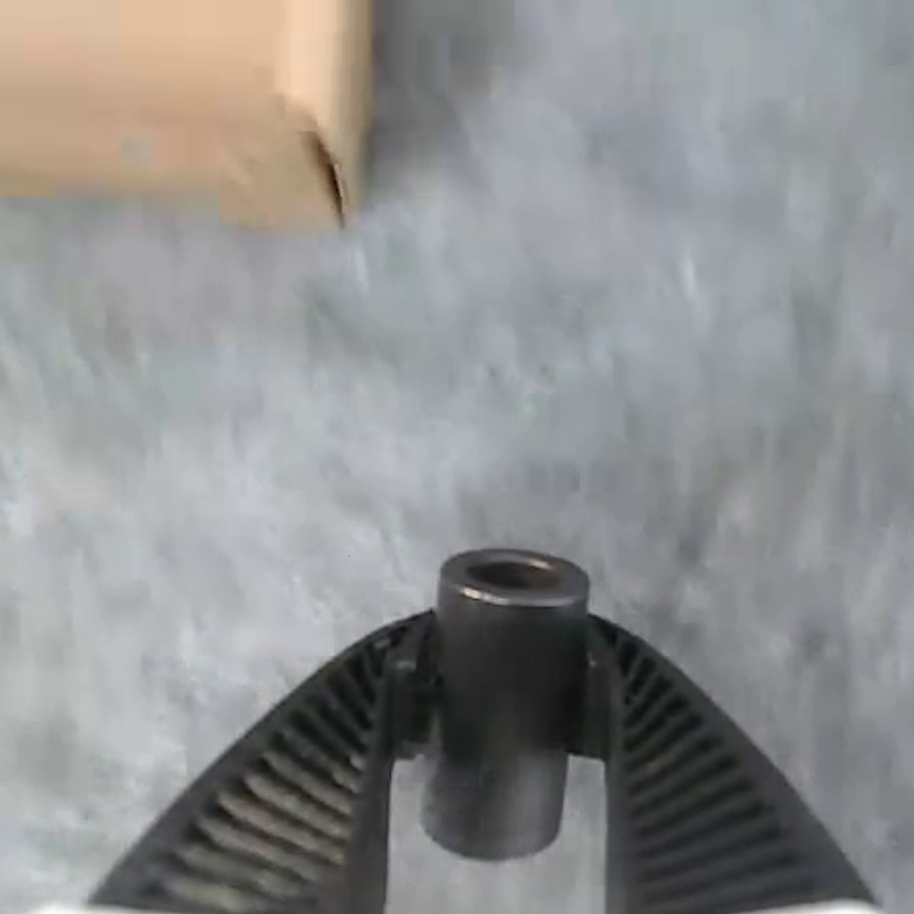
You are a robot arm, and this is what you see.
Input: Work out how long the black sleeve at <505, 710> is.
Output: 3.9 cm.
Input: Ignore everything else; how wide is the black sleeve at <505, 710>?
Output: 2.0 cm.
